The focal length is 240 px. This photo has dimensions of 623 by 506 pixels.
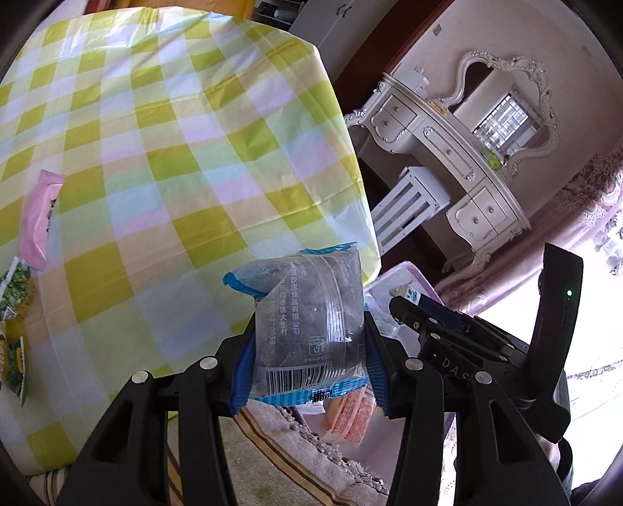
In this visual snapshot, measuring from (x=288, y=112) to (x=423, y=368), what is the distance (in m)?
0.324

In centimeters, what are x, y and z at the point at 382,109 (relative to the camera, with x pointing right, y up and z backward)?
(40.1, 86.3, -115.0)

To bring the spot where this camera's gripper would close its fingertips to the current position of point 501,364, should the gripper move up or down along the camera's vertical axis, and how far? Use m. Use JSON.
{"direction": "down", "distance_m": 0.026}

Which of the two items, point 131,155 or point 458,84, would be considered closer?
point 131,155

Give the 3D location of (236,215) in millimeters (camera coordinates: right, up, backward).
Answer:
(-78, 45, -233)

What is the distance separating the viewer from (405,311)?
182mm

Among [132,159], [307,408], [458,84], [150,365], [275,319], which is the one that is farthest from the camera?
[458,84]

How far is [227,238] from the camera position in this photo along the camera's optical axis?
0.702ft

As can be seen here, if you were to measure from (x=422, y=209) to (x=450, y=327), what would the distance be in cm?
103.5

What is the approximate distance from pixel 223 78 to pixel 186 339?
1.221 feet

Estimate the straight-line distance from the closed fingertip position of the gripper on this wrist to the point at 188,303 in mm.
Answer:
102

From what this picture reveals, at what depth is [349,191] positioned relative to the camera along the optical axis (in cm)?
29.4

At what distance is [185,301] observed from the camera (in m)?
0.166

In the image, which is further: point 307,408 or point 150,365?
point 307,408

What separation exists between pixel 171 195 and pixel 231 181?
7.4 centimetres

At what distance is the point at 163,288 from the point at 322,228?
18.9 centimetres

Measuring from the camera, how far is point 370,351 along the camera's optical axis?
0.095 m

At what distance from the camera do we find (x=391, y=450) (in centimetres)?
27.2

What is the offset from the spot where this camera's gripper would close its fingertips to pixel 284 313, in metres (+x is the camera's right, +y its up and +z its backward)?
(-0.012, 0.012, 0.030)

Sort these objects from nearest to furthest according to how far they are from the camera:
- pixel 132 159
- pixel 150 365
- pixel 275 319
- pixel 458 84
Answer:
1. pixel 275 319
2. pixel 150 365
3. pixel 132 159
4. pixel 458 84

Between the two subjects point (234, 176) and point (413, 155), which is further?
point (413, 155)

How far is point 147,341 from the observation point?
13.4cm

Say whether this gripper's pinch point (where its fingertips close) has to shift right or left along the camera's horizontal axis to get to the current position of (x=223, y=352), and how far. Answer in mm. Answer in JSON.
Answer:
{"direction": "left", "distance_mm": 35}

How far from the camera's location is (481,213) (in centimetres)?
101.2

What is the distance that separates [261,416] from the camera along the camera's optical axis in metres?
0.148

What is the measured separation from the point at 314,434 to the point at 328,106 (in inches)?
14.30

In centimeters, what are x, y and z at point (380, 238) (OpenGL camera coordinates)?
(37.7, 11.3, -129.1)
